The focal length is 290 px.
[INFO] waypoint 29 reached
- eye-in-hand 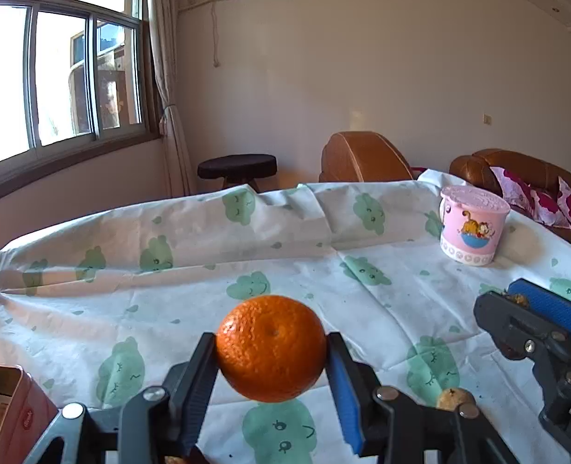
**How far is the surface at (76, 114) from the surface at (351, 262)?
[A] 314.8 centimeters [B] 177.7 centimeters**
B

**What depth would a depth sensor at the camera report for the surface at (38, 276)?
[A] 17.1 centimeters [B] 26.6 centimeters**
B

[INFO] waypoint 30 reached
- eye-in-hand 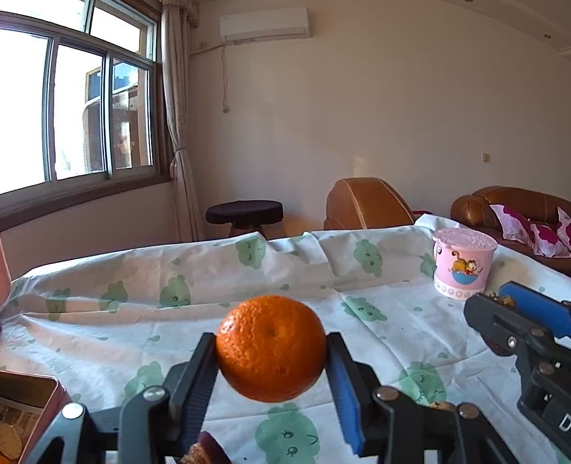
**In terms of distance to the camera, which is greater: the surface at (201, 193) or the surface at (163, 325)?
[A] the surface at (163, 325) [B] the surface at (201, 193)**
B

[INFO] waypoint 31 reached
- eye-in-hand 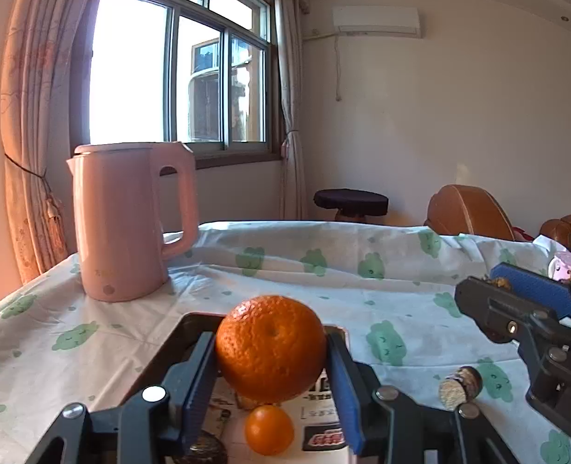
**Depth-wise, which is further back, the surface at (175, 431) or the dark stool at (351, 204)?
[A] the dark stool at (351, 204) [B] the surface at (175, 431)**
A

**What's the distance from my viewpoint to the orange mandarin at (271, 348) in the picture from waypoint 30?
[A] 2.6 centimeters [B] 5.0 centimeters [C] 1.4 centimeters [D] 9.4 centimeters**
D

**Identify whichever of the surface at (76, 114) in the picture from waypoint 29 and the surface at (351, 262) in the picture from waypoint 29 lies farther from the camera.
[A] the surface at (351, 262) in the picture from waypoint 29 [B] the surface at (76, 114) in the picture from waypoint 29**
B

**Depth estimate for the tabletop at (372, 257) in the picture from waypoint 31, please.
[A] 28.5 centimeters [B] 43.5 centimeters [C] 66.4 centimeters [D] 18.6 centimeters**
B

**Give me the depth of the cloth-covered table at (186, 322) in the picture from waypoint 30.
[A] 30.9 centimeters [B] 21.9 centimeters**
A

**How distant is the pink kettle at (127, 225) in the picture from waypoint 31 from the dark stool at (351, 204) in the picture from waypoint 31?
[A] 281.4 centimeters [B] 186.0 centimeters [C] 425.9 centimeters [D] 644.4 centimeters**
B

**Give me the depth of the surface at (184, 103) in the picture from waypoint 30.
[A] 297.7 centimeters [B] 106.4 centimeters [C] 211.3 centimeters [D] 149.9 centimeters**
C

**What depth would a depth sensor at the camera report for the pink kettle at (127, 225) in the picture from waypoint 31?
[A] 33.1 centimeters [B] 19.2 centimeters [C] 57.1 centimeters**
A

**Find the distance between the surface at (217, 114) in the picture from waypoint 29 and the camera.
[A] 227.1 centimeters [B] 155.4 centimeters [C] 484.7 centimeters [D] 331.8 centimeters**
A

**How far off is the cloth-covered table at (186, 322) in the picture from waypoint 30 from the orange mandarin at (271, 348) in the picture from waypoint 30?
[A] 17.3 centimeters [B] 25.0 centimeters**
B

